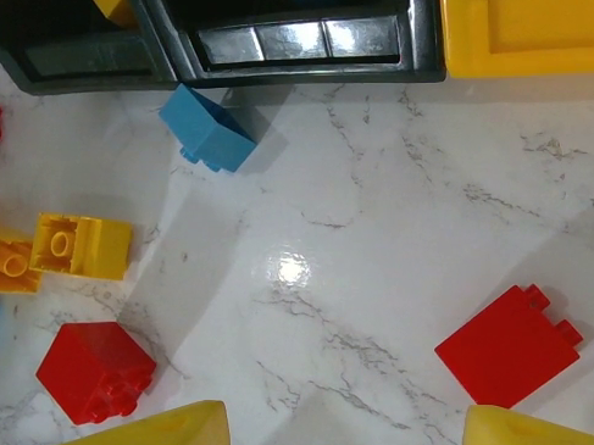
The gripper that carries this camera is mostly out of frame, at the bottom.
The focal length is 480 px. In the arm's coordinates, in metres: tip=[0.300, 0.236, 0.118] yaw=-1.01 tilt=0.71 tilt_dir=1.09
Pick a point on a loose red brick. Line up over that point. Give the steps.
Loose red brick: at (509, 344)
Going straight down, the gripper lands at: (454, 377)
Offset right in the image: about 0.023 m
Offset up in the image: about 0.014 m
Image right, in the arm's axes = (cos(yaw), sin(yaw)) = (cos(-1.01), sin(-1.01)) = (0.532, -0.847)
Image up, in the arm's axes = (-sin(yaw), cos(yaw)) = (0.847, 0.532)
Move = offset right * image right + offset up * image up = 0.023 * (0.532, -0.847) + 0.014 * (0.847, 0.532) = (0.024, -0.012) m
New position = tip + move = (0.300, 0.236) + (0.024, -0.012) = (0.324, 0.224) m
Length of the move = sqrt(0.024^2 + (-0.012)^2) = 0.027 m
Lined up before the move (within 0.02 m)? 0.027 >= 0.02, so no
